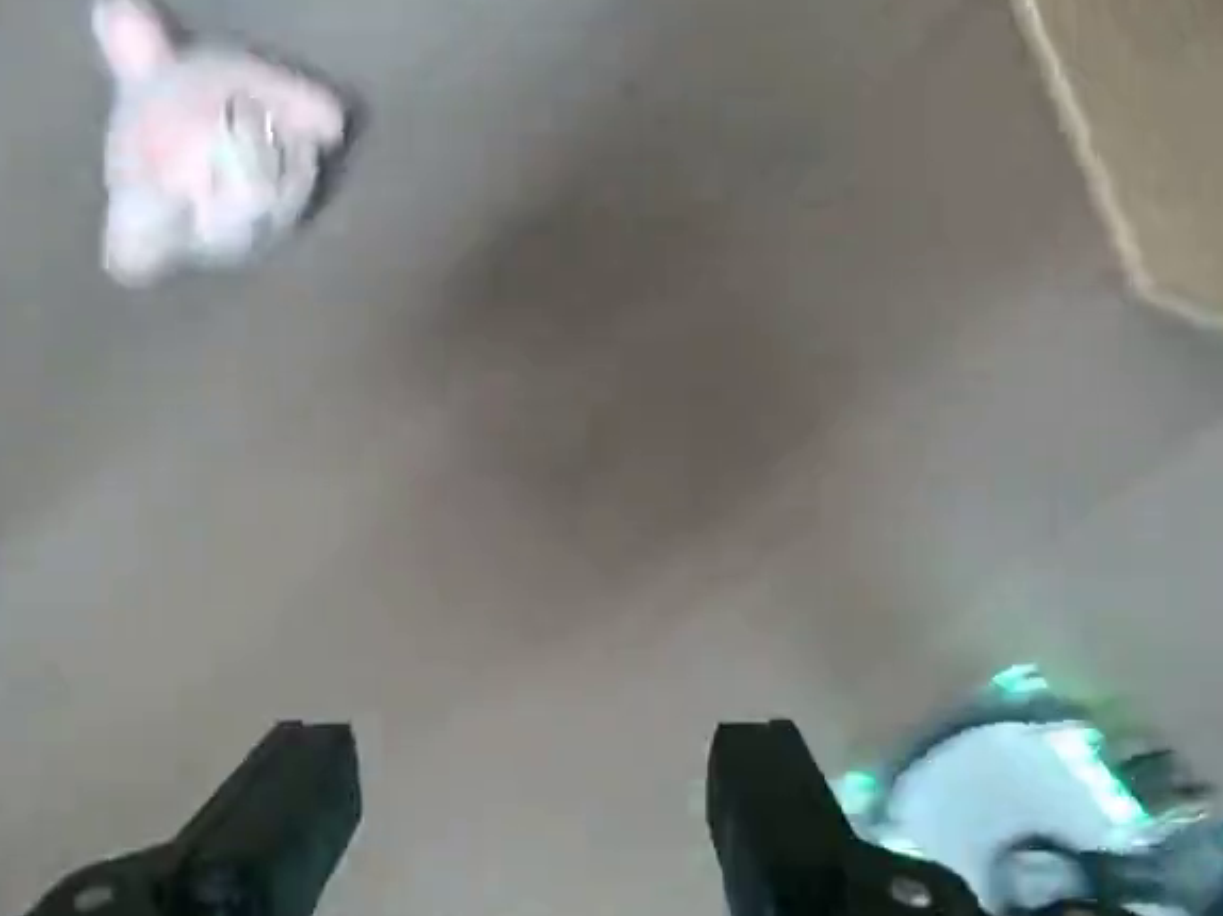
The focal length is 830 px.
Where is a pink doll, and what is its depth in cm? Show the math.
Pixel: (218, 143)
Opposite edges: (108, 139), (344, 129)
Size in pixels = sqrt((344 - 108)^2 + (139 - 129)^2) = 236 px
Actual size: about 8.5 cm
Depth = focal length * actual size / size in pixels = 830 * 8.5 / 236 = 29.9 cm
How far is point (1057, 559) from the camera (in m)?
0.56
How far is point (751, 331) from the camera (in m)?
0.44
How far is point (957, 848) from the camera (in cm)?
59.7
